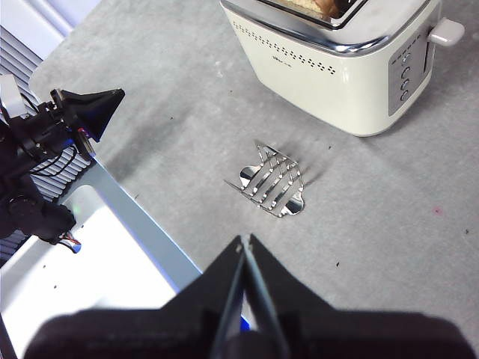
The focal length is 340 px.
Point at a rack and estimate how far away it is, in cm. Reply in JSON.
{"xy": [273, 183], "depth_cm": 49.0}
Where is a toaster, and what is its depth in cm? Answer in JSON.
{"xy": [337, 67], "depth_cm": 34.5}
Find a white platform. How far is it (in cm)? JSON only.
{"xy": [72, 257], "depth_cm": 56.4}
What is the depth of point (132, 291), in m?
0.503
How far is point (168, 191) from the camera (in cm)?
55.1
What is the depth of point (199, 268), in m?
0.479
